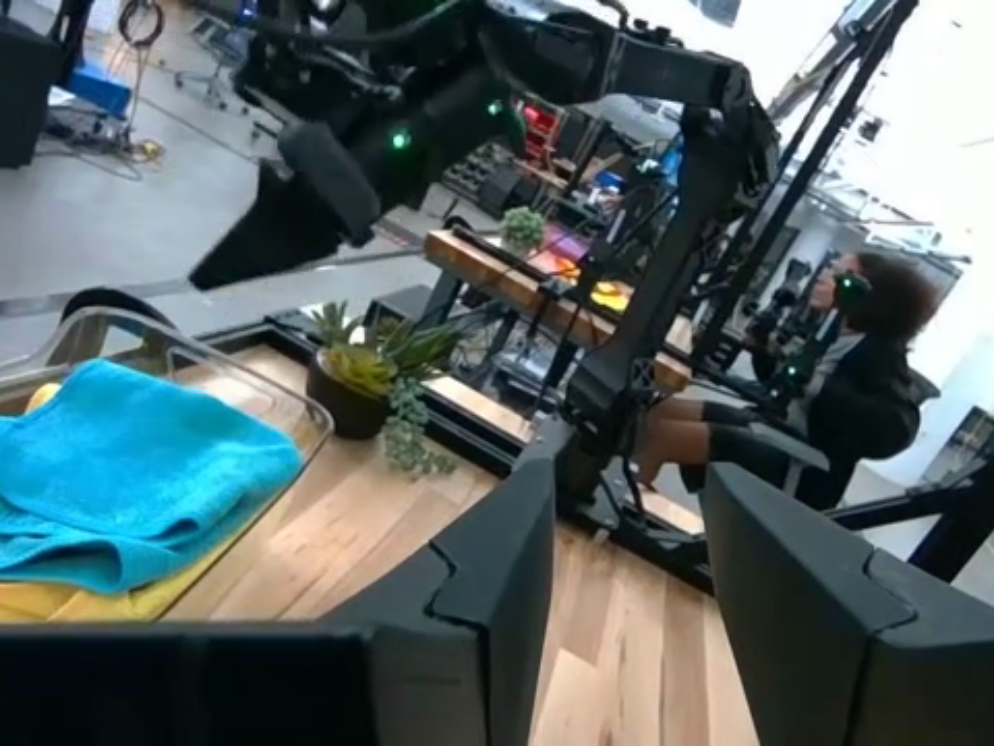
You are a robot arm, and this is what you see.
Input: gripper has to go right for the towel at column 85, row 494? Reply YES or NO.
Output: NO
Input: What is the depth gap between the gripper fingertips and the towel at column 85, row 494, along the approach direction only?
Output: 19.5 centimetres
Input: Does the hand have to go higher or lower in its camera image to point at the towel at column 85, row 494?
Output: down
